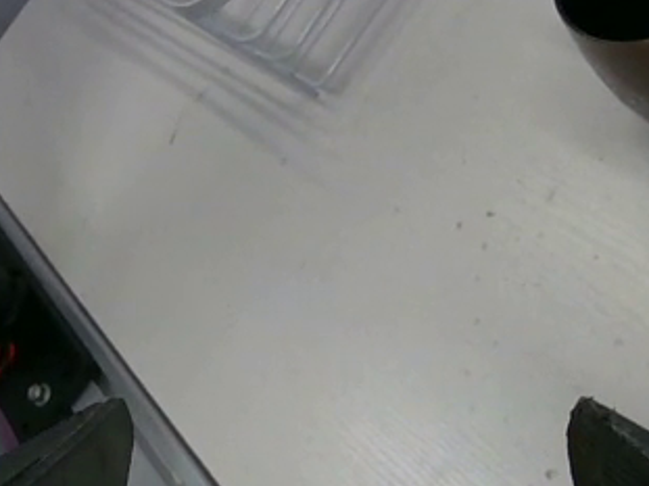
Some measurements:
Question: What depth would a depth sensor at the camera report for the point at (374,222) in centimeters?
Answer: 41.5

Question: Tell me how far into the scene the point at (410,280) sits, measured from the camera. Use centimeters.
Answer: 39.0

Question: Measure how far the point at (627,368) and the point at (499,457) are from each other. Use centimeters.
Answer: 6.3

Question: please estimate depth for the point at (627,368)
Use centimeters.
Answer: 31.8

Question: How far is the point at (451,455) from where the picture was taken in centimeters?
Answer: 34.4

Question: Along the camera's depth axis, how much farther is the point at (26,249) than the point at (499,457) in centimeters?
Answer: 22.5

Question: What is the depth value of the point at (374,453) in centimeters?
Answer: 36.5

